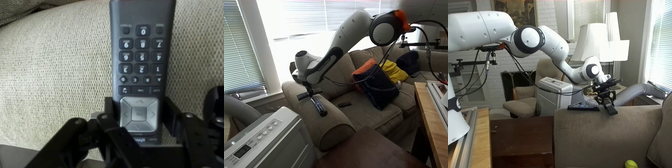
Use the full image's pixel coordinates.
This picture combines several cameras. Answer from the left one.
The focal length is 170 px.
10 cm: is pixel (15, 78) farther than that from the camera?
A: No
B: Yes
B
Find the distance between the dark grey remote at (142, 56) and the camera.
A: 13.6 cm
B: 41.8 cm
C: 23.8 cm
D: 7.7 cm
A
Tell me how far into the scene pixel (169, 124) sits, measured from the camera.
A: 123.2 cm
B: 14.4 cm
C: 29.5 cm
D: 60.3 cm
B
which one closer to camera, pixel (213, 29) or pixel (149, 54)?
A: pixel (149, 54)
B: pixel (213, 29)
A
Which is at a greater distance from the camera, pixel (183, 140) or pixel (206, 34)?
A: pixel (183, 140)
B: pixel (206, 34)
B
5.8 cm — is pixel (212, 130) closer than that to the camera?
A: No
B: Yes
A
